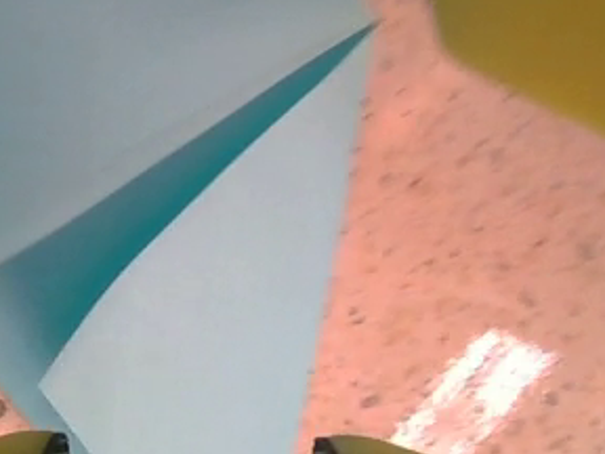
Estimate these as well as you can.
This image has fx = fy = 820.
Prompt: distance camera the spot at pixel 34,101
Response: roughly 14.0 centimeters

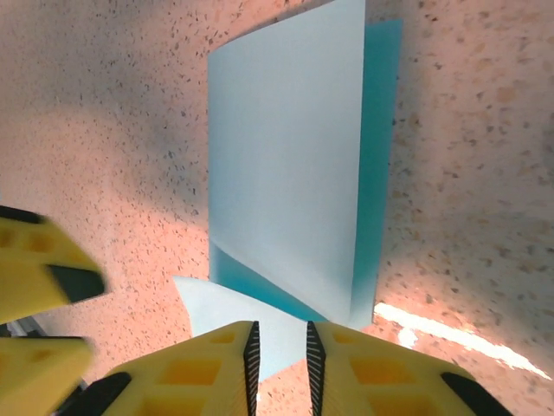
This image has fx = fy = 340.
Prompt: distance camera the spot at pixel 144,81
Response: roughly 20.6 centimeters

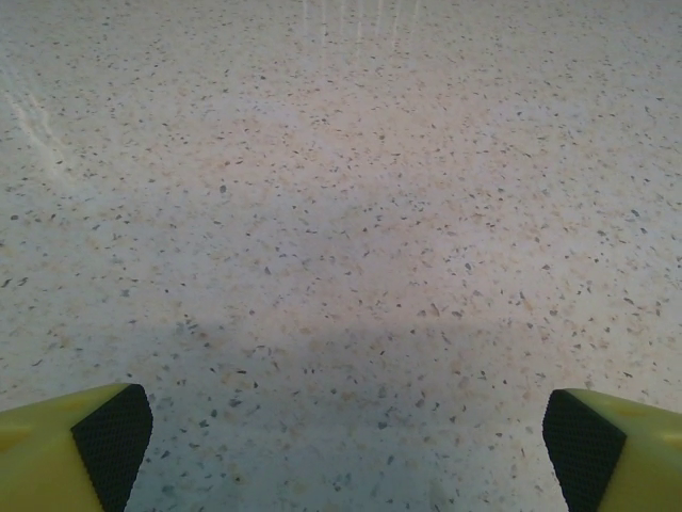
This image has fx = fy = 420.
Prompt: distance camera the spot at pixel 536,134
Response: roughly 24.7 centimeters

